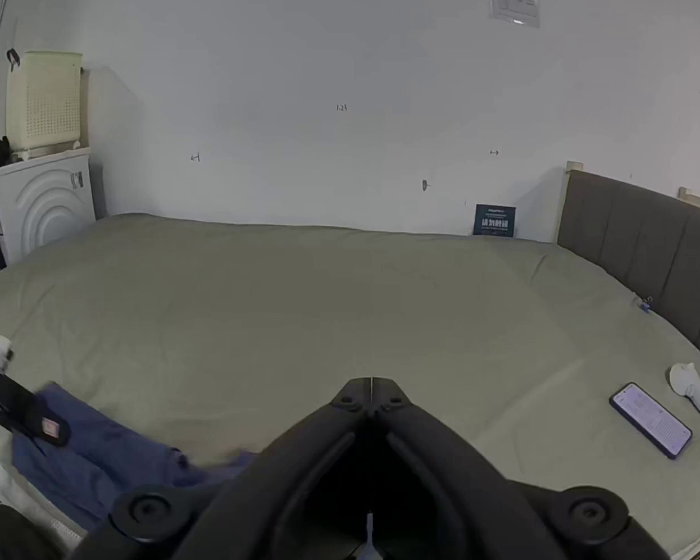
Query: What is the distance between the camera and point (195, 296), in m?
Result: roughly 0.684 m
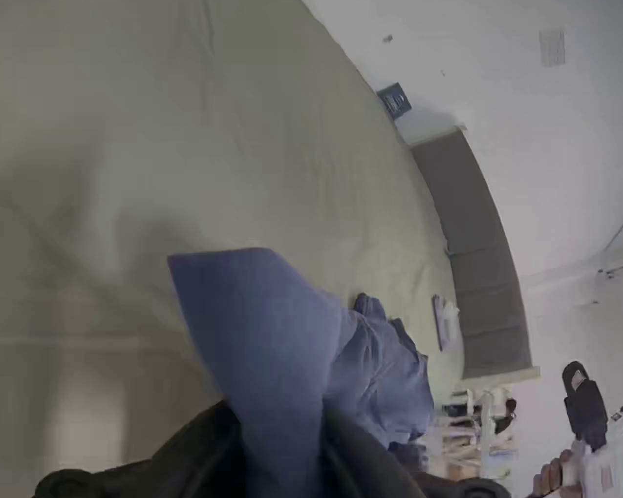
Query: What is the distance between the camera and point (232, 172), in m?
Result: roughly 0.204 m
